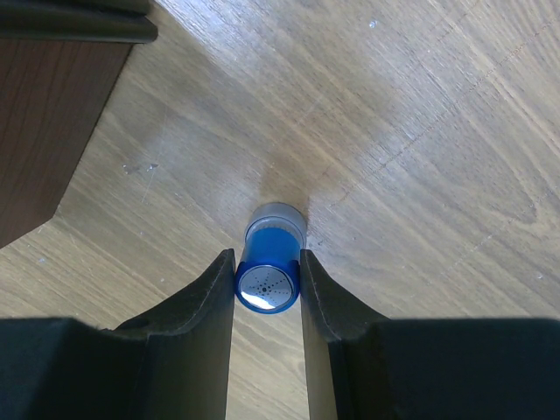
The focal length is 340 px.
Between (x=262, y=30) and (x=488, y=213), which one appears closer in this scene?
(x=262, y=30)

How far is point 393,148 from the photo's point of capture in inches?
6.72

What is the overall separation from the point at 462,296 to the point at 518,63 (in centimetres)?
12.6

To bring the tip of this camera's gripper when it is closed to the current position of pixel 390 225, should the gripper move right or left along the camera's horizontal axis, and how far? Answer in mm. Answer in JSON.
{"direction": "right", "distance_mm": 65}

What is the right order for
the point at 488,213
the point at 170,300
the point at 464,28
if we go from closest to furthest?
the point at 170,300
the point at 464,28
the point at 488,213

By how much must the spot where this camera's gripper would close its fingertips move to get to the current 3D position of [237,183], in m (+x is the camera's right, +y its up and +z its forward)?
(-0.018, 0.035, 0.036)

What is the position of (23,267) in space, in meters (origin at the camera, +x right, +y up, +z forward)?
(-0.168, -0.036, 0.220)

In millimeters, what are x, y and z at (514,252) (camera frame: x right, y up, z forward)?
(127, -22, 187)

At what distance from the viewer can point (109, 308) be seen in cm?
22.7

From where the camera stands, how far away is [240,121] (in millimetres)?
172

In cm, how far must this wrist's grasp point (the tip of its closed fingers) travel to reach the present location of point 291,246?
1.1

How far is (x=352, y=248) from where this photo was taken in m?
0.194

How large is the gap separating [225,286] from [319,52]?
115 mm

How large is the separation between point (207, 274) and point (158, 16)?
12.4 centimetres

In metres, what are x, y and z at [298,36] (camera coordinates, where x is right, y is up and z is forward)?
(0.007, 0.080, 0.155)

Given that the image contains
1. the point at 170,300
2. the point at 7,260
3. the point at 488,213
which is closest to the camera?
the point at 170,300

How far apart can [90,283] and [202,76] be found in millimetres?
152

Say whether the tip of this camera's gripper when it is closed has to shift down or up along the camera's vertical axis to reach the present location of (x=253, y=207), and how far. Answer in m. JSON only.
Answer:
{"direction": "up", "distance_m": 0.022}

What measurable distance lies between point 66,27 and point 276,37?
3.32 inches

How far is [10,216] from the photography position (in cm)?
15.8

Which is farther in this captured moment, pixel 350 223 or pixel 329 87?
pixel 350 223

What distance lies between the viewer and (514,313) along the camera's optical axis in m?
0.202

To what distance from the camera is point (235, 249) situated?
7.93 inches

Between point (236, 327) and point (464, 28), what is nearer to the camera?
point (464, 28)

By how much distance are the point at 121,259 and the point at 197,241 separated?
2.04 inches

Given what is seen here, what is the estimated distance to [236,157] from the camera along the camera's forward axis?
179 mm

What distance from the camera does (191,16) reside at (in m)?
0.156
